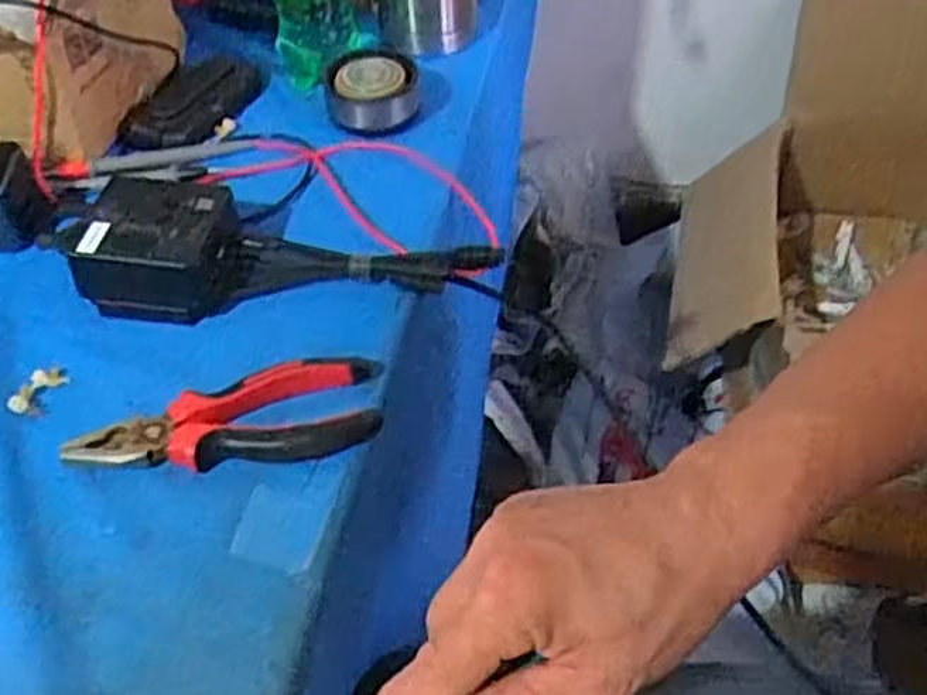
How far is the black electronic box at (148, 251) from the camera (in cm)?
56.3
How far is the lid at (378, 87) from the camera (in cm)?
68.1
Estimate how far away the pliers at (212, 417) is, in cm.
49.2
